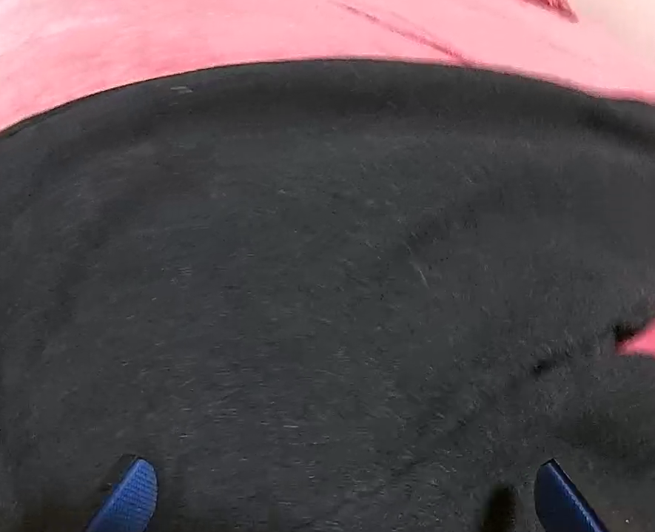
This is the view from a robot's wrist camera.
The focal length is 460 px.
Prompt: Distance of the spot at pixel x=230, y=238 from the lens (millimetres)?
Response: The spot at pixel x=230, y=238 sits about 152mm away.

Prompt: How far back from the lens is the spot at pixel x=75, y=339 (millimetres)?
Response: Around 118mm.

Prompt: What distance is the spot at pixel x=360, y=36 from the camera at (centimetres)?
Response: Roughly 36.9cm from the viewpoint.

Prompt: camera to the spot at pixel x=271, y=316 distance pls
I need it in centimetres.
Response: I'd estimate 13.7cm.

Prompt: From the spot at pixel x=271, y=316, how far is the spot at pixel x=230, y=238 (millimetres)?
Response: Somewhere around 33mm.

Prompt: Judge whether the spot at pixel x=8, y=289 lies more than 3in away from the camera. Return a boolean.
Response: true

